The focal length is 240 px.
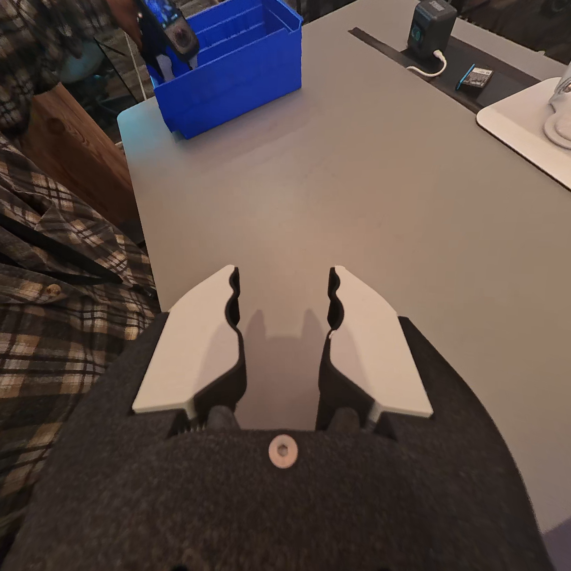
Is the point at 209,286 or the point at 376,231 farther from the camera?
the point at 376,231

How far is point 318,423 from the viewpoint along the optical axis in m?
0.255

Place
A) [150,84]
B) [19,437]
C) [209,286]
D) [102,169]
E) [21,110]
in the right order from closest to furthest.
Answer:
[209,286], [19,437], [21,110], [102,169], [150,84]

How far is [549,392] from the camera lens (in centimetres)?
23.1

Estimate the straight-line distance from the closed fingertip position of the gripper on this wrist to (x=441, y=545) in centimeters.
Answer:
12.0

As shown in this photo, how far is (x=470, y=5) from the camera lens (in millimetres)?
1813

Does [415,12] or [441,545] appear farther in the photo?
[415,12]

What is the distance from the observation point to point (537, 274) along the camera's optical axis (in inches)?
10.85

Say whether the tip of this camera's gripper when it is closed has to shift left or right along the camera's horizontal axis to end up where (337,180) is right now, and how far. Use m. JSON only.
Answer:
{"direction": "right", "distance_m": 0.084}

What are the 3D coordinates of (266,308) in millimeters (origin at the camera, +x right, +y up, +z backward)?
(-25, -30, -318)

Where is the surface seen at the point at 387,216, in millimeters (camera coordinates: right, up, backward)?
(146, 98, -342)

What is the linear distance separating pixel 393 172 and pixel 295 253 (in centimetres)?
20.4

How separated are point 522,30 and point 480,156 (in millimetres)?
2321

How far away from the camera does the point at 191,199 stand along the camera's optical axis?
0.424 m

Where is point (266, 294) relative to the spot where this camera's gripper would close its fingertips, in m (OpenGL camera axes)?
(-0.026, -0.022, -0.183)

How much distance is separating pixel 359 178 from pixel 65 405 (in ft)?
1.527

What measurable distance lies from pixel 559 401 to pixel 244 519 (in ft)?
1.094

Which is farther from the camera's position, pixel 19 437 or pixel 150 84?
pixel 150 84

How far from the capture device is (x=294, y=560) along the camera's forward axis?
0.037 metres

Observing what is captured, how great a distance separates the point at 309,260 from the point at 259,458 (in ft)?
0.979

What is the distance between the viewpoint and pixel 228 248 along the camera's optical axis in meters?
0.368

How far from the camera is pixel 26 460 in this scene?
0.741 feet

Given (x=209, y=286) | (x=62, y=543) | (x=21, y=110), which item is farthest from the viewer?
(x=21, y=110)

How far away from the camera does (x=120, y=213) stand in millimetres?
812

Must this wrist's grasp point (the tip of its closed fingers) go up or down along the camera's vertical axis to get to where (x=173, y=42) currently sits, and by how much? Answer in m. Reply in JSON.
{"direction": "up", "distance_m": 0.385}

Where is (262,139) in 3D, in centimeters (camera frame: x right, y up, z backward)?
(-4.4, 27.9, -45.7)
